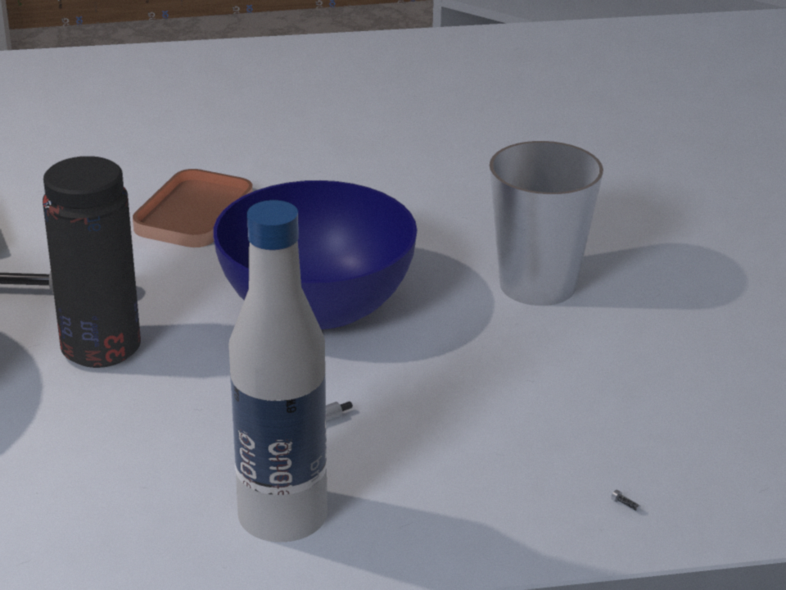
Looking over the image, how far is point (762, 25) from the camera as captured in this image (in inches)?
70.05

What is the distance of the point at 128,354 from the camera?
3.974 feet

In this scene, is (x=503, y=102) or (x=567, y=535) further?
(x=503, y=102)

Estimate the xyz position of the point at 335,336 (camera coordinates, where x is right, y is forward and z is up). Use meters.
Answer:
(-0.045, 1.250, -0.032)

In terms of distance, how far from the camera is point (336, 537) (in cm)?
105.1

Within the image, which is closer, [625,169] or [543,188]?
[543,188]

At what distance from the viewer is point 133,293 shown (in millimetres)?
1195

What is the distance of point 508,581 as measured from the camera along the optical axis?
1018mm

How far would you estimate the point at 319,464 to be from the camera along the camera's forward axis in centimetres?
103.1

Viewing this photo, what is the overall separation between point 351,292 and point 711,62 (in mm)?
667

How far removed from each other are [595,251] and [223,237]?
0.32 m

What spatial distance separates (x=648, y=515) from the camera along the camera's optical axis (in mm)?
1073

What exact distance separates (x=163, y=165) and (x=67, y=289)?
338 millimetres

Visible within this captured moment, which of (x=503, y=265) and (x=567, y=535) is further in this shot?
(x=503, y=265)

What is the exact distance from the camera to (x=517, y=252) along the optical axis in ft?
4.15

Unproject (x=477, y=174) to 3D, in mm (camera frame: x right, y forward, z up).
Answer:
(78, 1477, 111)

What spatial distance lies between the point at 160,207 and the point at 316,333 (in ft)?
1.53
